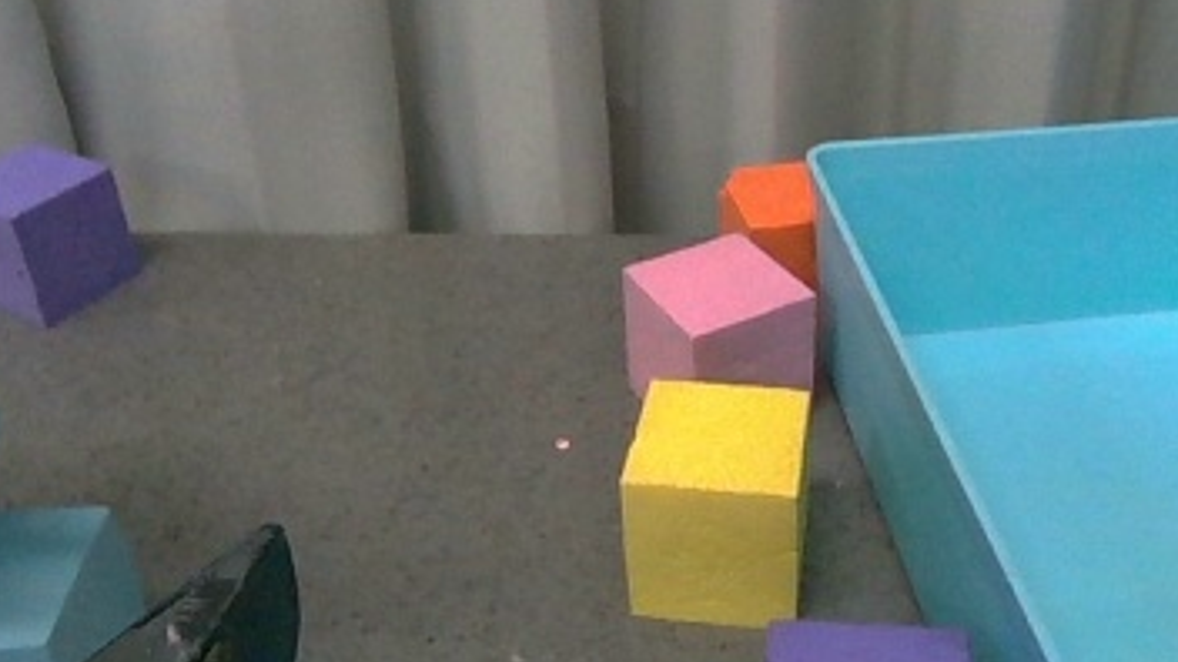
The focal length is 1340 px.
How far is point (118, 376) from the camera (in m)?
0.591
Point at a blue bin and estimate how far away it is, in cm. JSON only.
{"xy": [1169, 366], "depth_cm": 58.6}
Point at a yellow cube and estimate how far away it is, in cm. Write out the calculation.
Pixel: (717, 463)
Opposite edges: (704, 619), (721, 386)
Apparent size = sqrt((721 - 704)**2 + (619 - 386)**2) = 234 px
True size ~ 7.9 cm
Distance = focal length * true size / apparent size = 1340 * 7.9 / 234 = 45.2 cm
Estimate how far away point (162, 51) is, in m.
0.662
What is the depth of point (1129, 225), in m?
0.602
